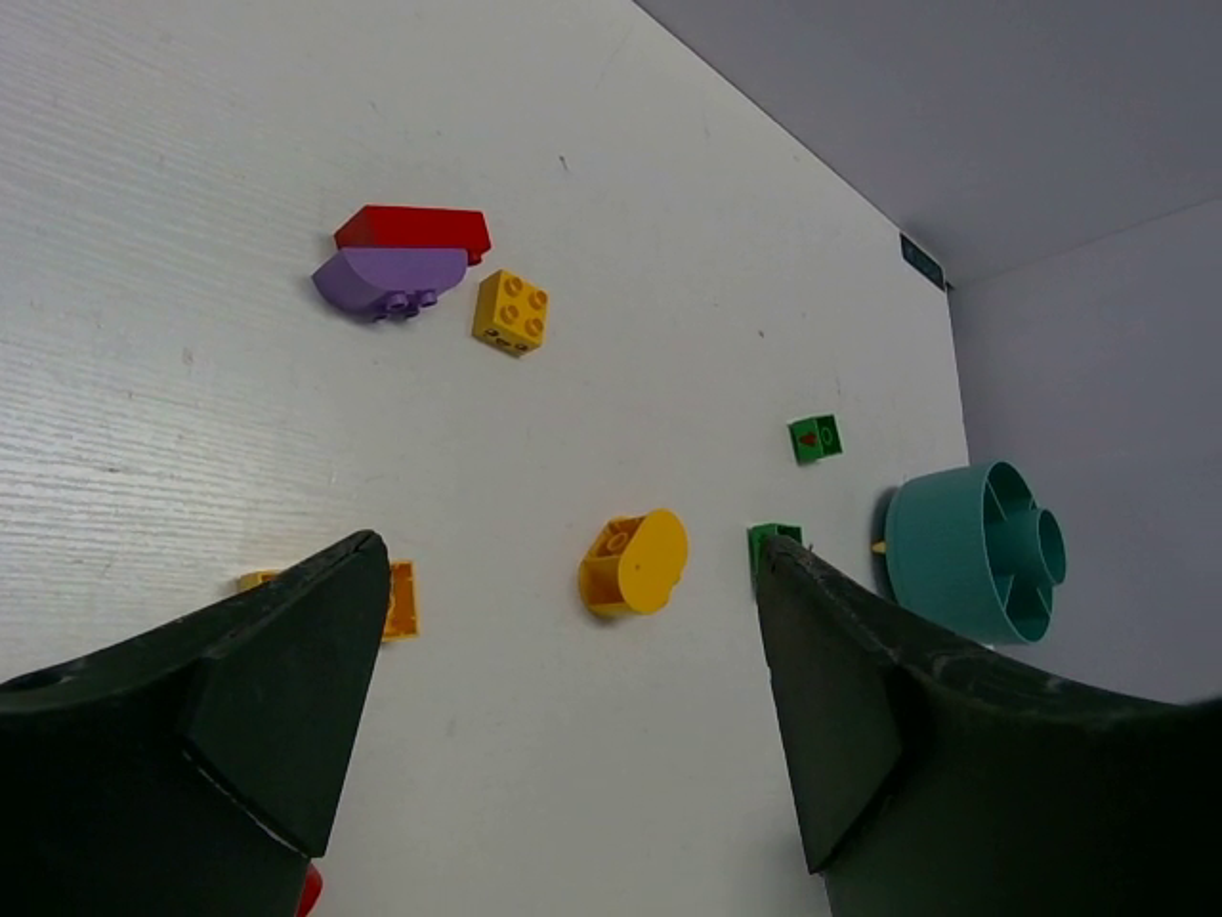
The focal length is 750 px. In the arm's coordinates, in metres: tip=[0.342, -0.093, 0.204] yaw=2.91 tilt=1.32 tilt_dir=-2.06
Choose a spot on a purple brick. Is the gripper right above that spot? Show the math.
Purple brick: at (375, 285)
Going straight down, the gripper lands at: (228, 627)
Gap right in the picture ≈ 0.025 m
Gap up in the picture ≈ 0.142 m
Picture right, in the arm's axes = (cos(yaw), sin(yaw)) = (cos(2.91), sin(2.91)) = (-0.973, 0.230)
Picture up, in the arm's axes = (-sin(yaw), cos(yaw)) = (-0.230, -0.973)
Move = gap right * picture right + gap up * picture up = 0.025 * (-0.973, 0.230) + 0.142 * (-0.230, -0.973) = (-0.057, -0.132) m
Target = tip + move = (0.342, -0.093) + (-0.057, -0.132) = (0.285, -0.225) m
Distance to move = sqrt((-0.057)^2 + (-0.132)^2) = 0.144 m
Lined up (within 0.02 m)? 0.144 >= 0.02, so no
